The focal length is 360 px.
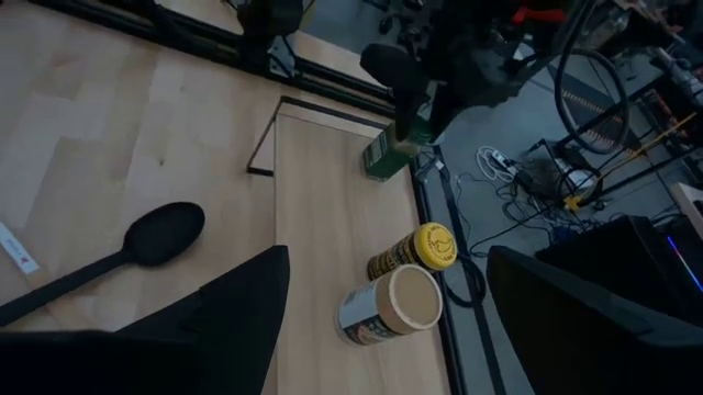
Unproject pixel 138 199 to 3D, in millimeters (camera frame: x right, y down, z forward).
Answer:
(-298, 0, 492)

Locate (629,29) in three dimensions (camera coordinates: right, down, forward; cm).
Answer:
(319.7, -197.8, 412.0)

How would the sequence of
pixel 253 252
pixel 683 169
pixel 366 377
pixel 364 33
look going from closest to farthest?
pixel 366 377
pixel 253 252
pixel 364 33
pixel 683 169

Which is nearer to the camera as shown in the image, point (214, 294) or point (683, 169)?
point (214, 294)

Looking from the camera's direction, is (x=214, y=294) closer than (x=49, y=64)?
Yes

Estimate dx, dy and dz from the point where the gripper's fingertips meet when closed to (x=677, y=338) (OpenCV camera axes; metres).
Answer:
(0.040, 0.003, -0.054)

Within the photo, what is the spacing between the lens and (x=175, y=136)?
0.563 meters

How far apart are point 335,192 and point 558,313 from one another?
409mm

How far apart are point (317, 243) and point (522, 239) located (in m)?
2.066

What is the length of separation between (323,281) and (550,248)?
2.048 m

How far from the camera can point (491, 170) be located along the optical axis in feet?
7.814

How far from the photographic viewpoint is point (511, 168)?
2459 millimetres

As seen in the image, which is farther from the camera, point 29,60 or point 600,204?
point 600,204

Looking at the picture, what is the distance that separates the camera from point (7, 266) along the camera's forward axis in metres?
0.390

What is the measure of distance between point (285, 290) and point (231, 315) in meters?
0.037

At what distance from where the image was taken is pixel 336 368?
0.369 meters

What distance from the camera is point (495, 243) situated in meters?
2.055

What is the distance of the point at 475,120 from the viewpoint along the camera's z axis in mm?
2588

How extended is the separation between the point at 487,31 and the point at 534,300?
1.138 feet

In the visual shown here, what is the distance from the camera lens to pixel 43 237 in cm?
41.8

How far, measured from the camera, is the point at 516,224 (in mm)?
2230

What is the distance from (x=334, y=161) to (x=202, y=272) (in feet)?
0.776

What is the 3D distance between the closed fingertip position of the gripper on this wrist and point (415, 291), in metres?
0.234

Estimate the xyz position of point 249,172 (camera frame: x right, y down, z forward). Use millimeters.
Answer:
(-175, -44, 598)

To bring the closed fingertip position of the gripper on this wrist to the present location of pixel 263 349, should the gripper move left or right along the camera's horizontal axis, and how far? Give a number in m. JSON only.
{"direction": "left", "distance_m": 0.032}

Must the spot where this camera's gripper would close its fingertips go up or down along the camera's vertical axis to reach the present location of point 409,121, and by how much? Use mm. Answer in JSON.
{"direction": "up", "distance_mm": 110}

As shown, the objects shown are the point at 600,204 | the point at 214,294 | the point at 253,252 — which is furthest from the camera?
the point at 600,204
